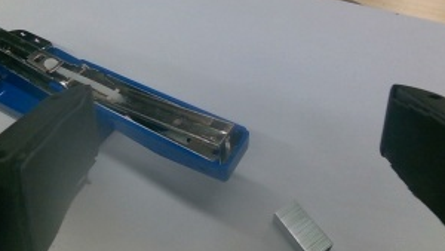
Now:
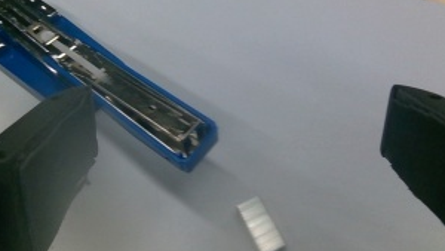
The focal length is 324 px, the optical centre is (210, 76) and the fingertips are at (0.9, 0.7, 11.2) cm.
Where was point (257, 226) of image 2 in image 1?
[300, 230]
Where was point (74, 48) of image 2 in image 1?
[82, 72]
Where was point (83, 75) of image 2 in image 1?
[96, 97]
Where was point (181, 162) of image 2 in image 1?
[219, 169]
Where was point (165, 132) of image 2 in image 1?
[201, 141]
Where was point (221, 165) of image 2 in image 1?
[247, 176]
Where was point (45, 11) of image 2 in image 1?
[38, 43]
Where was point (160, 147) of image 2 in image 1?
[195, 157]
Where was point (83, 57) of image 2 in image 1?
[93, 80]
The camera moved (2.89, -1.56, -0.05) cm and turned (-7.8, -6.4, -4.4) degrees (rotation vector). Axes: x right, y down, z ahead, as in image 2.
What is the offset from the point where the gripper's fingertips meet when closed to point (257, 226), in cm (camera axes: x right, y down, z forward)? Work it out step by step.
Same point in image 1: (300, 230)
Lens distortion: small
With the camera's turn undone = (300, 230) rotated by (7.8, 6.4, 4.4) degrees = (324, 191)
Disparity in x = 324 - 257 = 67 px
Pixels from centre = 324 - 210 = 114 px
Depth = (focal length × move right - pixels from centre × move ahead) / disparity = (324 × 2.89 - 114 × (-0.05)) / 67 = (936.36 - (-5.7)) / 67 = 942.06 / 67 = 14.1 cm
Right of the camera = (x - centre x) × depth / focal length = (257 - 210) × 14.1 / 324 = 2.0 cm
Down from the camera = (y - centre y) × depth / focal length = (226 - 76) × 14.1 / 324 = 6.5 cm
Offset = (right, down, depth) - fingertips = (2.0, 6.5, 14.1) - (0.9, 0.7, 11.2) = (1.1, 5.8, 2.9) cm
Is that point where the fingertips would close? no
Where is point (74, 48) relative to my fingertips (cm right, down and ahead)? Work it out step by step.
Same point in image 1: (82, 72)
Lens distortion: small
With the camera's turn undone = (82, 72) rotated by (7.8, 6.4, 4.4) degrees = (123, 20)
Disparity in x = 123 - 74 = 49 px
Pixels from centre = 123 - 210 = -87 px
Depth = (focal length × move right - pixels from centre × move ahead) / disparity = (324 × 2.89 - (-87) × (-0.05)) / 49 = (936.36 - 4.35) / 49 = 932.01 / 49 = 19.0 cm
Right of the camera = (x - centre x) × depth / focal length = (74 - 210) × 19.0 / 324 = -8.0 cm
Down from the camera = (y - centre y) × depth / focal length = (48 - 76) × 19.0 / 324 = -1.6 cm
Offset = (right, down, depth) - fingertips = (-8.0, -1.6, 19.0) - (0.9, 0.7, 11.2) = (-8.9, -2.3, 7.8) cm
Is that point where the fingertips would close? no
